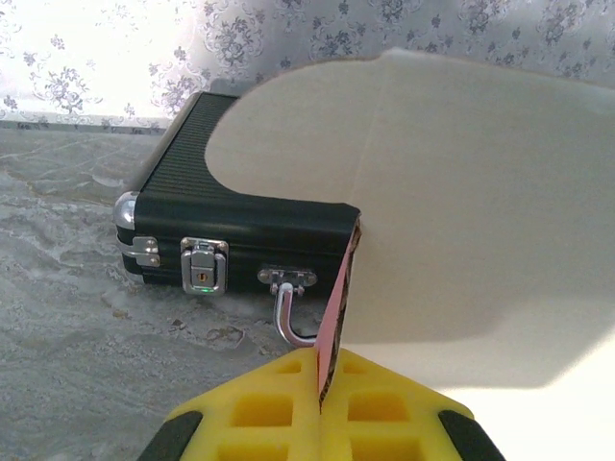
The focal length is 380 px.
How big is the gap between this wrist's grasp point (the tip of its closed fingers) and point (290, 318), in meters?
0.150

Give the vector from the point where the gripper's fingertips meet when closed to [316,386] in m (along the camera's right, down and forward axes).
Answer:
(0.000, -0.005, -0.021)

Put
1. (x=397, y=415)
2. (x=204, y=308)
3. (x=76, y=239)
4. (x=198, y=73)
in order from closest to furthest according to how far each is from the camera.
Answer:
(x=397, y=415) → (x=204, y=308) → (x=76, y=239) → (x=198, y=73)

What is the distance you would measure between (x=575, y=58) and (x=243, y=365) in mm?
592

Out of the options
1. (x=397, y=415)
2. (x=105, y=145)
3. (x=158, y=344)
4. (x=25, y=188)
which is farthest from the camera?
(x=105, y=145)

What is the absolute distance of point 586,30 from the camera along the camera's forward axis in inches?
19.41

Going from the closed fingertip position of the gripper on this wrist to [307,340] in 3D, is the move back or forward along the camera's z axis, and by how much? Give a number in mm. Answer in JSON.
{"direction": "forward", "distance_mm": 125}

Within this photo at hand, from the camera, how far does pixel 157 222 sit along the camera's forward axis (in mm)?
206

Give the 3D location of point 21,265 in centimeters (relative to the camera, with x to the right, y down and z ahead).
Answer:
(-18.9, 2.2, 24.2)

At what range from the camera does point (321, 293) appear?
246 millimetres

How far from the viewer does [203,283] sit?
223mm

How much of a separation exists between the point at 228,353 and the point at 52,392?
8.6 cm

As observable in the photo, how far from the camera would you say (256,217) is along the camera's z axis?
216mm

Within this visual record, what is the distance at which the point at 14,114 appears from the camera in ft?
1.322

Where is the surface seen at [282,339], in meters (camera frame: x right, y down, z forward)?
(-0.018, 0.065, 0.227)

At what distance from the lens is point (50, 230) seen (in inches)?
10.71

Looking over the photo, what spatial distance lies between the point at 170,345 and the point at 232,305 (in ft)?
0.145

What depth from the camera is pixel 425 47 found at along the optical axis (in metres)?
0.459

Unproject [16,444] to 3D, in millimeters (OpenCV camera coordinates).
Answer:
(-129, 93, 163)

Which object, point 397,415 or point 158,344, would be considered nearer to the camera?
point 397,415

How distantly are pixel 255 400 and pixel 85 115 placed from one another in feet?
1.496

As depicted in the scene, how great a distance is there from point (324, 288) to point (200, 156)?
0.123 metres

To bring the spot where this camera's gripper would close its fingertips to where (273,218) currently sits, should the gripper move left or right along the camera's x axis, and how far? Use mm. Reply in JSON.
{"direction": "left", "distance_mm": 24}

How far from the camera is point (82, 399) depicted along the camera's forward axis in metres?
0.182

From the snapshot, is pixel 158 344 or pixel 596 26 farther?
pixel 596 26

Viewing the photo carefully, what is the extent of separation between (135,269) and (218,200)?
0.067 metres

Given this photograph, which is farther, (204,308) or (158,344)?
(204,308)
